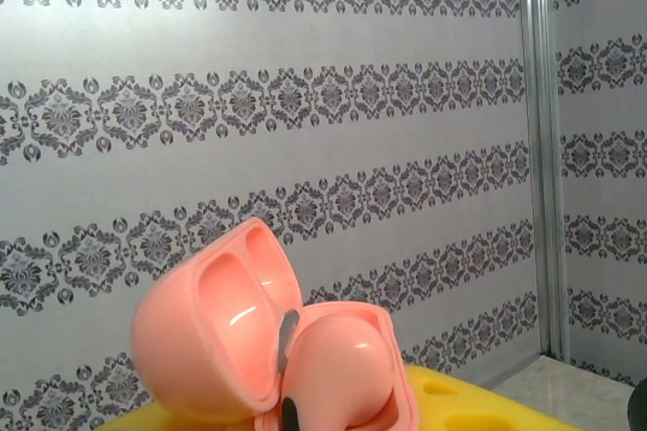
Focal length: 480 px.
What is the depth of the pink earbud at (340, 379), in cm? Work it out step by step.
Actual size ≈ 1.5 cm
Edges: (283, 378), (392, 381)
Size in the image = sqrt((392 - 283)^2 + (381 - 378)^2) = 109 px
Depth = focal length * actual size / size in the image = 480 * 1.5 / 109 = 6.6 cm
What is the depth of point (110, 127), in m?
0.455
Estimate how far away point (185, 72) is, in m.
0.491
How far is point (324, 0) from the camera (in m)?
0.573
